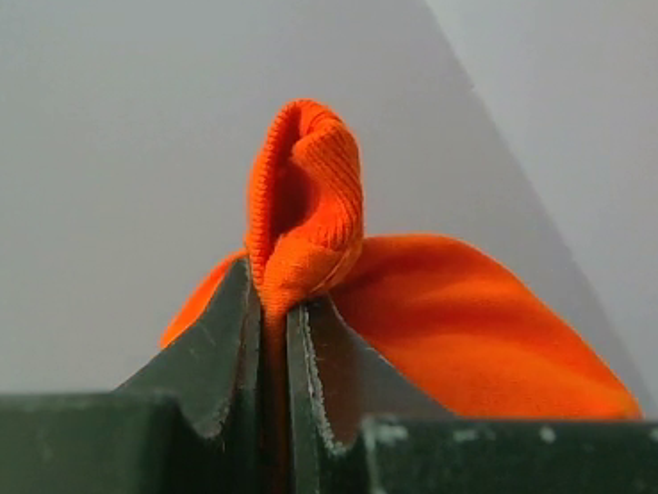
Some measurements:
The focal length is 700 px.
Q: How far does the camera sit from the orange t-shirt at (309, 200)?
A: 12.3 centimeters
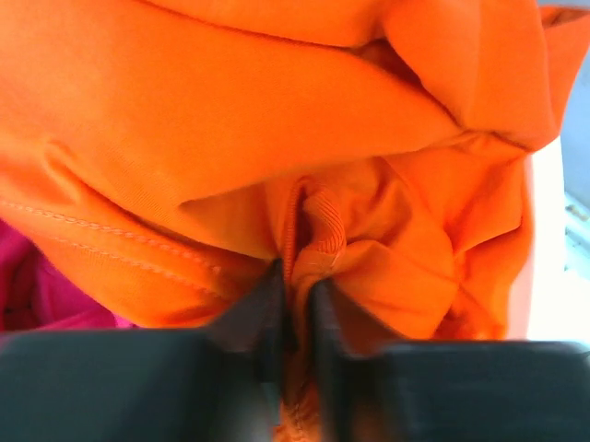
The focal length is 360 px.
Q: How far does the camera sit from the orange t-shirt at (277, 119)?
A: 9.5 centimeters
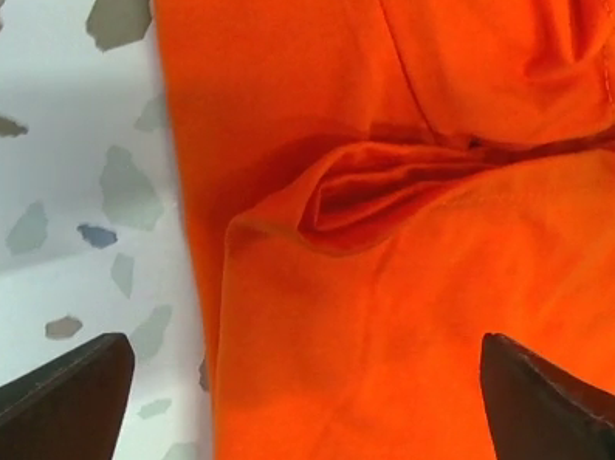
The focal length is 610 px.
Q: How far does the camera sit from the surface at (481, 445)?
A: 24.0 centimeters
